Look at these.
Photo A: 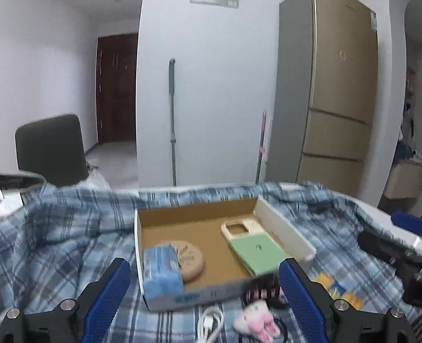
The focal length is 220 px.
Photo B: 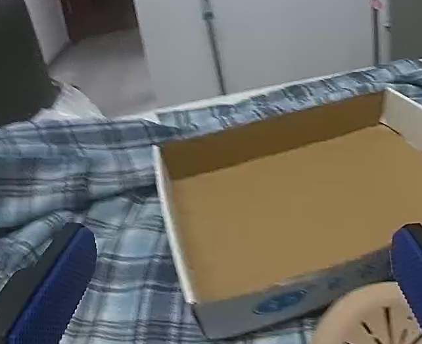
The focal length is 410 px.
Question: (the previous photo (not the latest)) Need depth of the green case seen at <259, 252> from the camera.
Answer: Approx. 29.5 cm.

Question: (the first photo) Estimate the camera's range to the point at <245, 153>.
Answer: Approx. 156.8 cm.

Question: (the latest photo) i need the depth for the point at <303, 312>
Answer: Approx. 23.1 cm.

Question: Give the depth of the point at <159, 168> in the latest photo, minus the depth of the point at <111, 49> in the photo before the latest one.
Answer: -294.5 cm.

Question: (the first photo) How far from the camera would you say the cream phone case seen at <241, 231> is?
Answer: Approx. 36.9 cm.

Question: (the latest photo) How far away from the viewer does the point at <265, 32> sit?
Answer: Approx. 141.0 cm.

